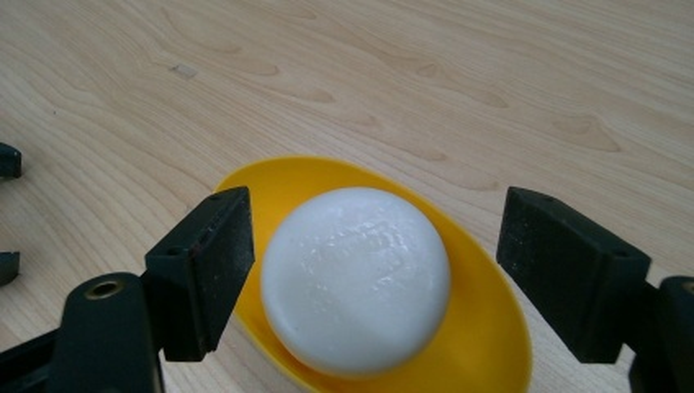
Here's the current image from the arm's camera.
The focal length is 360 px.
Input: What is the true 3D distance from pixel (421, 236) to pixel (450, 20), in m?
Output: It's about 0.214 m.
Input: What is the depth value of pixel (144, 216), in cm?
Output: Maybe 20.3 cm.
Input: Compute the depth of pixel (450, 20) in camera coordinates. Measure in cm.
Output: It's roughly 26.7 cm from the lens.
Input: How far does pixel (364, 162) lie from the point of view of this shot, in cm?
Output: Its depth is about 21.0 cm.
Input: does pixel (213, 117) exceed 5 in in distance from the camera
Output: Yep
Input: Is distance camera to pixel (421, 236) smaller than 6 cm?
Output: Nope
